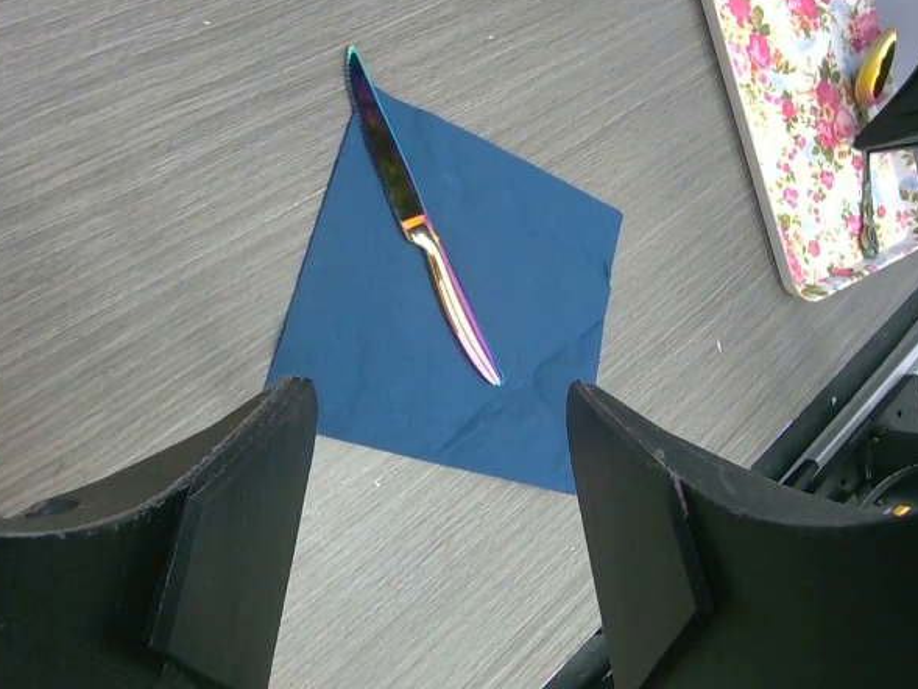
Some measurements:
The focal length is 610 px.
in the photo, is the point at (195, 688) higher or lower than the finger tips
lower
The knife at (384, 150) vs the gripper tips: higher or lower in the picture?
higher
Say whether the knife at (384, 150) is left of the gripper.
yes
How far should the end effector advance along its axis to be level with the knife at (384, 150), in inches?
about 8.7 inches
